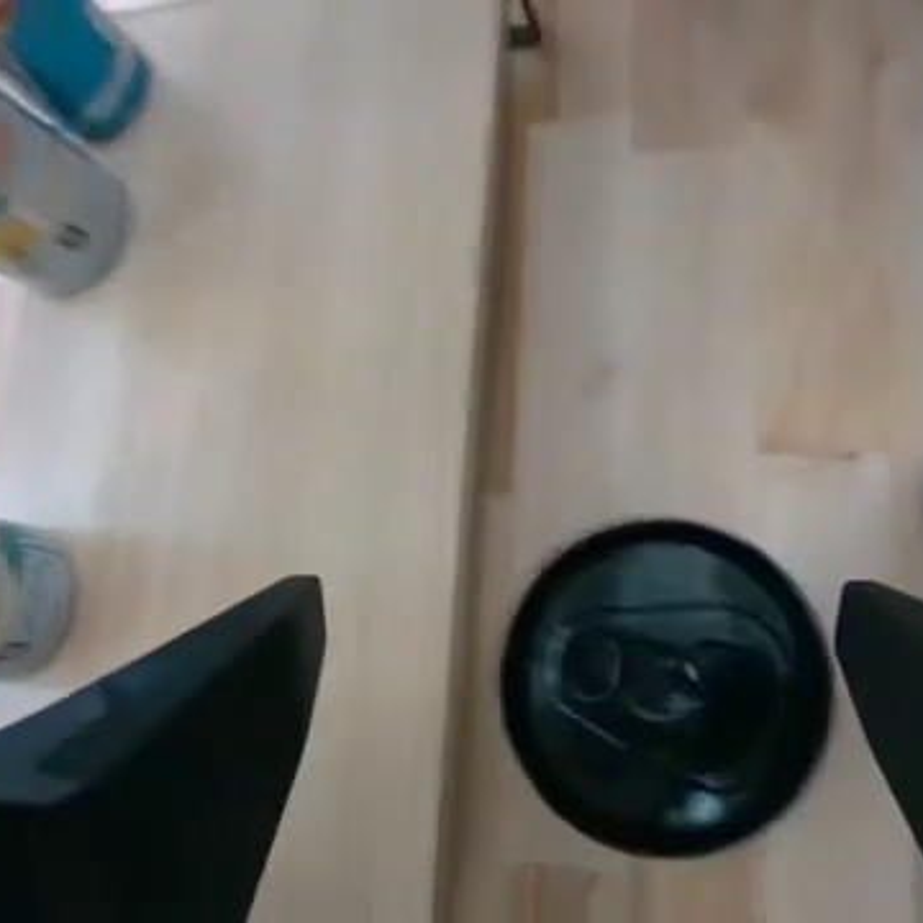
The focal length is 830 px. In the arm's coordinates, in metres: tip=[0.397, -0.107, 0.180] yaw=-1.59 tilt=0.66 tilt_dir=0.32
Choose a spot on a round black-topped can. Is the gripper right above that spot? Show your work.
Round black-topped can: at (667, 685)
Spot straight below the gripper: (617, 632)
Gap right in the picture ≈ 0.007 m
Gap up in the picture ≈ -0.009 m
Picture right, in the arm's axes = (cos(yaw), sin(yaw)) = (cos(-1.59), sin(-1.59)) = (-0.019, -1.000)
Picture up, in the arm's axes = (-sin(yaw), cos(yaw)) = (1.000, -0.019)
Move = gap right × picture right + gap up × picture up = 0.007 × (-0.019, -1.000) + (-0.009) × (1.000, -0.019) = (-0.009, -0.007) m
New position = tip + move = (0.397, -0.107) + (-0.009, -0.007) = (0.388, -0.114) m
Length of the move = √((-0.009)² + (-0.007)²) = 0.011 m
Lined up (within 0.02 m)? 0.011 < 0.02, so yes
